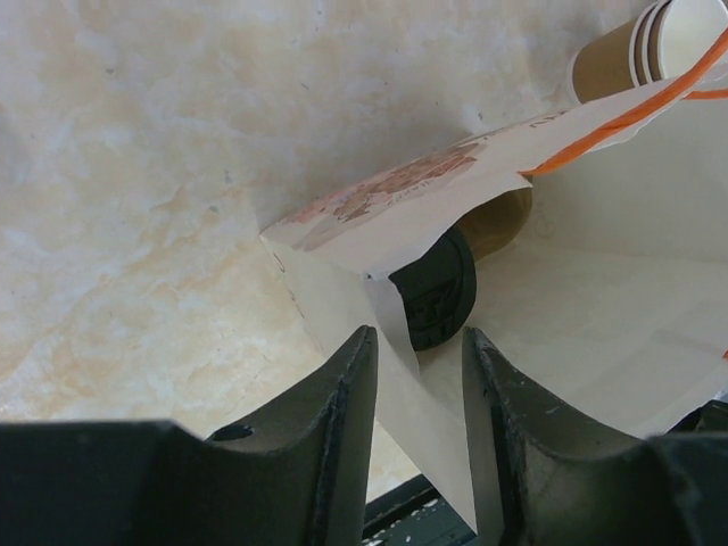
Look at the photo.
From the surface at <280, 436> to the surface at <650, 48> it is 413 mm.
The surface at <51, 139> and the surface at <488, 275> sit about 326 mm from each other.
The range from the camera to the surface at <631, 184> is 294 mm.
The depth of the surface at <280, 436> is 71 mm.
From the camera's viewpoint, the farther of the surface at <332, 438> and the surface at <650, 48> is the surface at <650, 48>.
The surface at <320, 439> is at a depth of 73 mm.
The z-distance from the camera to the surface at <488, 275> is 408 mm.
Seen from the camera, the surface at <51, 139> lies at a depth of 340 mm.
